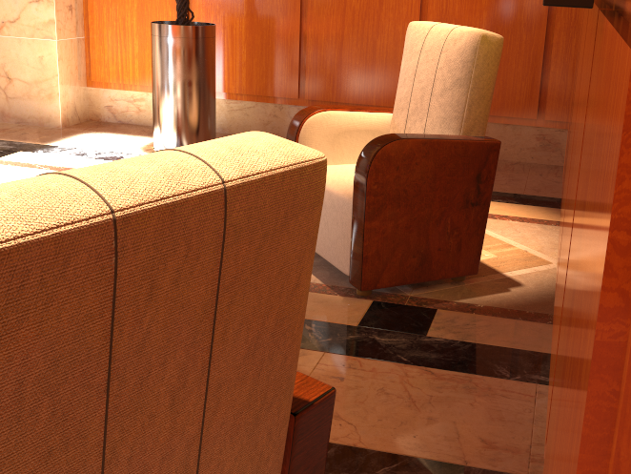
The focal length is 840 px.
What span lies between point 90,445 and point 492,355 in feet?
6.58

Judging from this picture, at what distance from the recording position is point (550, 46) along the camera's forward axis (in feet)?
17.0

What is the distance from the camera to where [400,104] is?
137 inches

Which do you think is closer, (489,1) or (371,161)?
(371,161)

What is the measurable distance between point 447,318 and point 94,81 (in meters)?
4.06

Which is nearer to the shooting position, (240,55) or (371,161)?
(371,161)

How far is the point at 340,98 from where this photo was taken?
564 centimetres

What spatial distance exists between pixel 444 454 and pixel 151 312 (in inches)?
57.1

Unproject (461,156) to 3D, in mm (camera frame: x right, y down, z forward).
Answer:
(537, -294, 3065)

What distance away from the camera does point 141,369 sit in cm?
86

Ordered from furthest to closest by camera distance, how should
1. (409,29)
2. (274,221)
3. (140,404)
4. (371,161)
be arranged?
(409,29), (371,161), (274,221), (140,404)

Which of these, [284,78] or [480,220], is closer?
[480,220]

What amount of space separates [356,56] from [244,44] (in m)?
0.79

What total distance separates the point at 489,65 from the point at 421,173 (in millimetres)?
496

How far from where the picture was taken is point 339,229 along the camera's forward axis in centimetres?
315

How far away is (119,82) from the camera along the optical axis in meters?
6.08

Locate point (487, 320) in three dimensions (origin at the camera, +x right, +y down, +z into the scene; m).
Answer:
(0.60, 0.29, 2.93)

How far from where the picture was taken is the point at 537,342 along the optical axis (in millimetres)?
2768

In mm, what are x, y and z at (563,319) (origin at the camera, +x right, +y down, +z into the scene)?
(355, 119, 1191)

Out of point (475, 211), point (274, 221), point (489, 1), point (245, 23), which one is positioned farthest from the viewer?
point (245, 23)

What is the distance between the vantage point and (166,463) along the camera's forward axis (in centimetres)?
95

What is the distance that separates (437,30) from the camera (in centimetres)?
331

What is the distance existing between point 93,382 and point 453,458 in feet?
4.83
